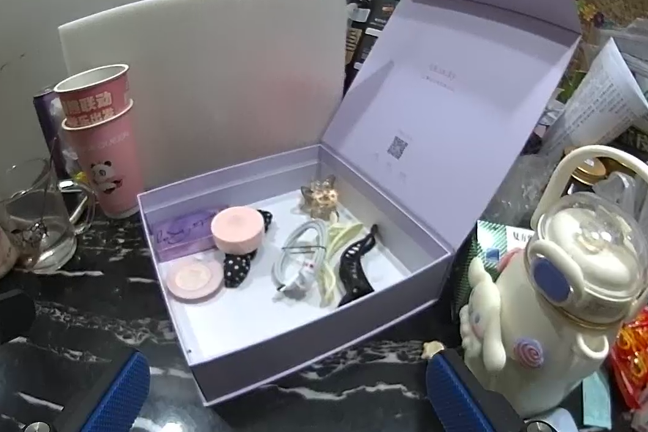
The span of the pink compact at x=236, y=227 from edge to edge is 1.9 inches.
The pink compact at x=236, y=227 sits 13.7 inches from the camera.
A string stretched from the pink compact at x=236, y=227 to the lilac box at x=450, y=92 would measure 9.3 inches.
